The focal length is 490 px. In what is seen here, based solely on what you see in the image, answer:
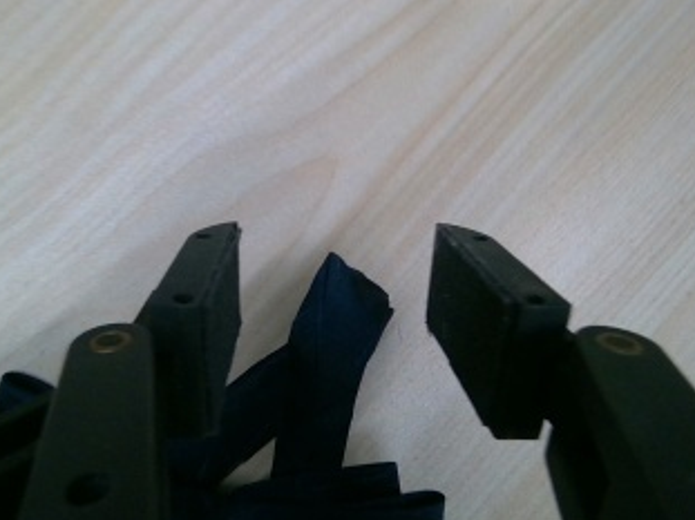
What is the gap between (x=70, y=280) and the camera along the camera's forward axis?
0.128 metres

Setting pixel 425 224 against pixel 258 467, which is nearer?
pixel 258 467

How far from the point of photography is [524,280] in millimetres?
83

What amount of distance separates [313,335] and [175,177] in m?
0.060

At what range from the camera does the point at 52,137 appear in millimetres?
132

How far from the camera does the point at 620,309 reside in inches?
6.03

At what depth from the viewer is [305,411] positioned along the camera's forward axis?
0.130 meters

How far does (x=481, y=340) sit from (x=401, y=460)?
0.067 metres

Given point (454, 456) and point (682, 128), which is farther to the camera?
point (682, 128)

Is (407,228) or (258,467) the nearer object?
(258,467)

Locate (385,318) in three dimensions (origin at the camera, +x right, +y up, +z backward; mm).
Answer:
(10, -16, -139)

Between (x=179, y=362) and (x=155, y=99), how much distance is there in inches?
3.73

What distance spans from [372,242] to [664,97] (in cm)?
10.8

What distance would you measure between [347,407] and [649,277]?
0.331 ft

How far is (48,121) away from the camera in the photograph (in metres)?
0.133

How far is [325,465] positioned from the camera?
0.129 m

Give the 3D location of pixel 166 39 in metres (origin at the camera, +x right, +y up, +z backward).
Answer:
(-0.054, 0.067, -0.141)

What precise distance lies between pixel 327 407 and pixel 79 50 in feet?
0.414

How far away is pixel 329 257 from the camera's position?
136mm

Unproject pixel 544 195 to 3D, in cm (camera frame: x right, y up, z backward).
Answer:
(6.0, 2.0, -15.4)

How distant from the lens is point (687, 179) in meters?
0.163
